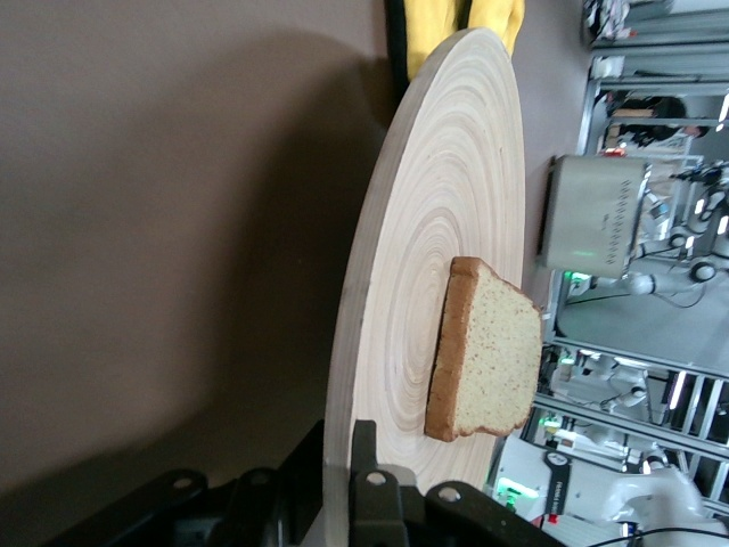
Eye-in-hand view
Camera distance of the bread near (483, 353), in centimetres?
28.9 cm
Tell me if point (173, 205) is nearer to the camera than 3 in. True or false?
false
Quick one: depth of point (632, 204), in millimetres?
816 mm
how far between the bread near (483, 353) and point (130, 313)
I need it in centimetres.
22.2 cm
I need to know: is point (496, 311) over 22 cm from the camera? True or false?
true
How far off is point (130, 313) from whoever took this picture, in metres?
0.124 m
